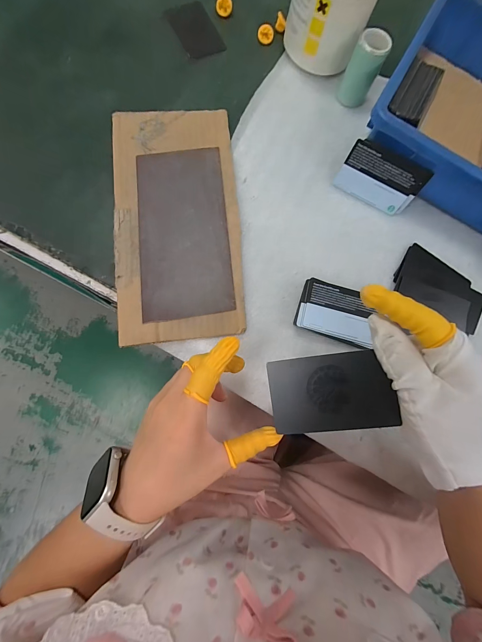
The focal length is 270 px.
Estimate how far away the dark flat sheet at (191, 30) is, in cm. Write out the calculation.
Edges: (180, 5), (210, 56)
Physical span ≈ 7.9 cm
Span in the image = √((210 − 180)² + (56 − 5)²) = 59 px
Distance from the camera = focal length × physical span / span in the image = 270 × 7.9 / 59 = 36.2 cm
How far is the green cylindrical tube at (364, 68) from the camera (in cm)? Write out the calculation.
Edges: (381, 29), (346, 107)
Physical span ≈ 10.5 cm
Span in the image = √((381 − 346)² + (107 − 29)²) = 85 px
Distance from the camera = focal length × physical span / span in the image = 270 × 10.5 / 85 = 33.4 cm
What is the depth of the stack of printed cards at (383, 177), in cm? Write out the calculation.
Edges: (345, 159), (416, 196)
Physical span ≈ 9.4 cm
Span in the image = √((416 − 345)² + (196 − 159)²) = 80 px
Distance from the camera = focal length × physical span / span in the image = 270 × 9.4 / 80 = 31.7 cm
